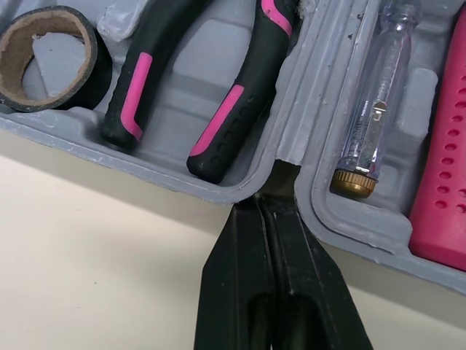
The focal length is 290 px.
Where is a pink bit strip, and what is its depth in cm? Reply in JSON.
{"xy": [144, 61], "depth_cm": 10.0}
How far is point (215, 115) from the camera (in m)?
0.096
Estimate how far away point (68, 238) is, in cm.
10.8
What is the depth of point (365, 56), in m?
0.093
